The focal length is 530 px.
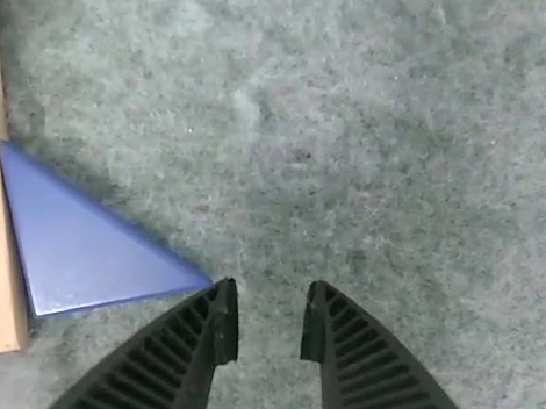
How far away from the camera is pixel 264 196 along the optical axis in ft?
0.504

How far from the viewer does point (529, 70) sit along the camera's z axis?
0.163 m

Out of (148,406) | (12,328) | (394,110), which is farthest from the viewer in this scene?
(394,110)

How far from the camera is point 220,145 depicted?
0.501 feet

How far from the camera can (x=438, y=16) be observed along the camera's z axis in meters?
0.160

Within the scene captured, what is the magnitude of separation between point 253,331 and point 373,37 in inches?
3.66

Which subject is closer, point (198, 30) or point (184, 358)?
point (184, 358)

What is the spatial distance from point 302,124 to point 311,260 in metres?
0.040

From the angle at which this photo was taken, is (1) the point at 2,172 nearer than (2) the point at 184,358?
No

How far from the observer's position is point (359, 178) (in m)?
0.157

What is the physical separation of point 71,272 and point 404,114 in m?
0.105

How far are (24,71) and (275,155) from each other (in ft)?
0.246

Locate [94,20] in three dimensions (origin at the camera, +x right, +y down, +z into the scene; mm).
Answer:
(-51, -52, 150)

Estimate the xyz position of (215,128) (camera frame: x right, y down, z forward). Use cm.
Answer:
(-1.7, -2.2, 15.3)

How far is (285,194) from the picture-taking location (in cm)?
15.4

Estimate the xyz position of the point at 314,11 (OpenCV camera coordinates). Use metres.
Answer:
(0.012, -0.057, 0.155)

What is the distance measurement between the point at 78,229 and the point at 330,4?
0.316 ft

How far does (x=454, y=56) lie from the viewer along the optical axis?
0.526 feet

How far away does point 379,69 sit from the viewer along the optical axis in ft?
0.518

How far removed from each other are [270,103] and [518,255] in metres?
0.088

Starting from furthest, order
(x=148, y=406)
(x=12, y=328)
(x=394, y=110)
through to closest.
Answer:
(x=394, y=110) → (x=12, y=328) → (x=148, y=406)

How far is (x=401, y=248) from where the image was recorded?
6.21 inches
